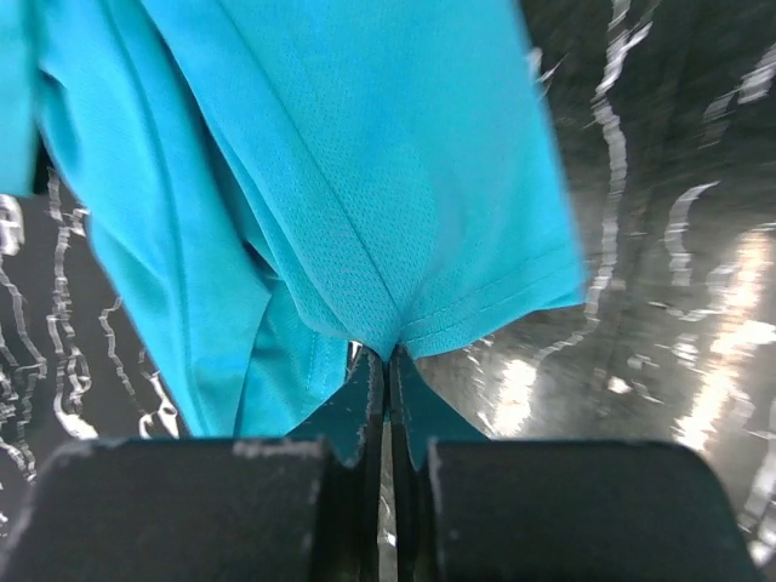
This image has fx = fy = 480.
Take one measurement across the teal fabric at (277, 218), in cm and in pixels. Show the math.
Actual size: about 19.4 cm
Endpoints: (90, 218), (570, 218)
Apparent size = 570 - 90 = 480 px
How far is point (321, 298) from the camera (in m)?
0.148
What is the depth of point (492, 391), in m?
0.217
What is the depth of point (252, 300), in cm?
20.1
